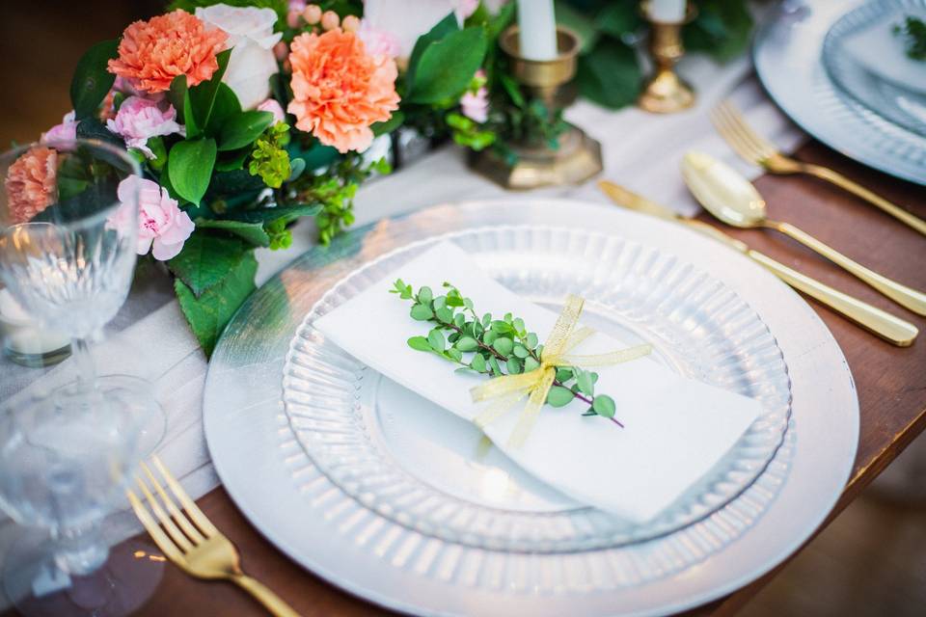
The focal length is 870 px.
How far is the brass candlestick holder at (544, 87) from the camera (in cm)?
94.1
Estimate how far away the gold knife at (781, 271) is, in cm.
77.2
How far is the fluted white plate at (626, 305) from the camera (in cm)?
65.4
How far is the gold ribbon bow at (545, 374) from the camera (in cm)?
63.1
